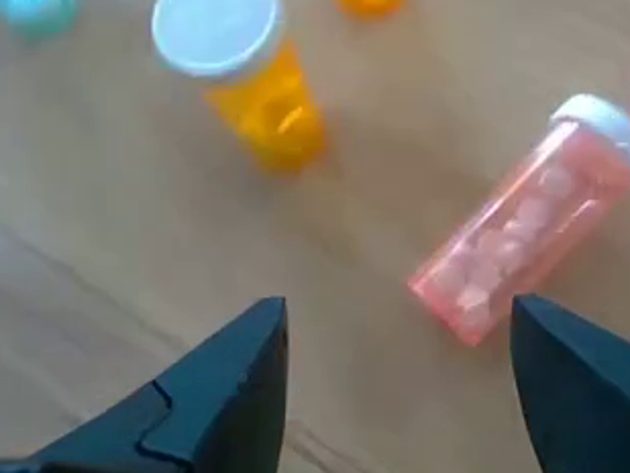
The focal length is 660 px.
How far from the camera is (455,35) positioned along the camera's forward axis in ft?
0.607

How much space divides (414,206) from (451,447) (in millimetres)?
62

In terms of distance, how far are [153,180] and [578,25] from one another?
0.129m

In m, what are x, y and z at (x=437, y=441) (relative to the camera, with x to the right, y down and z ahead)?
(0.030, 0.050, 0.163)

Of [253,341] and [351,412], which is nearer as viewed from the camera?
[253,341]

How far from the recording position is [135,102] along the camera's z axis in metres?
0.201

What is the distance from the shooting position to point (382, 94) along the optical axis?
185 mm

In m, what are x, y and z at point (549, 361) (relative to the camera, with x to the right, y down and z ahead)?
(0.032, 0.017, 0.090)

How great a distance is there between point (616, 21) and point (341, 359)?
120 millimetres

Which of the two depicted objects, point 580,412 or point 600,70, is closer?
point 580,412

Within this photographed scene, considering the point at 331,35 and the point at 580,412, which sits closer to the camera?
the point at 580,412

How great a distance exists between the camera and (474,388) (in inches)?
6.45

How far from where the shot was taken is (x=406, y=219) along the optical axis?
176 mm

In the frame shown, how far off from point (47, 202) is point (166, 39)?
8.8 centimetres

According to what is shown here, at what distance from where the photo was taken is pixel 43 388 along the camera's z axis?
1.110 feet

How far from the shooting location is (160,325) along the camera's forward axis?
18.4 centimetres

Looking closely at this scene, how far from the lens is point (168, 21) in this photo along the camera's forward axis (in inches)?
5.24

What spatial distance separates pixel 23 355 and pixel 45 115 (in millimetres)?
181

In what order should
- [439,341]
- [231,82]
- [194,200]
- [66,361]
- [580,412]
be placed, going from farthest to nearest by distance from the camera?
[66,361] > [194,200] > [439,341] > [231,82] > [580,412]

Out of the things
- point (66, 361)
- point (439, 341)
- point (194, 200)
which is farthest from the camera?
point (66, 361)

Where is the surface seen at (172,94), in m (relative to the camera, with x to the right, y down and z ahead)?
(-0.042, -0.043, 0.199)

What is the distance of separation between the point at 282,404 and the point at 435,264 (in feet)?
0.259

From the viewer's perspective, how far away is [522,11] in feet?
0.600
